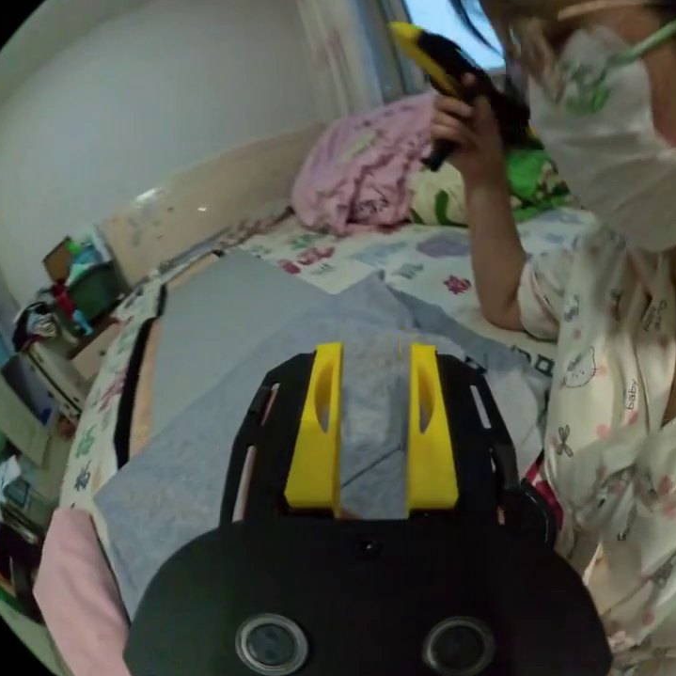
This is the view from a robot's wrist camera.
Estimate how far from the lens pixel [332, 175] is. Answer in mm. 1258
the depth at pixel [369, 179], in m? 1.082
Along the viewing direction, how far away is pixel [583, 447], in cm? 17.0
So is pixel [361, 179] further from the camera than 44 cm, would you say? yes
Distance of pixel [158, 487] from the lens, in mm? 371
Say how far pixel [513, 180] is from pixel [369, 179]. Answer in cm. 63.4
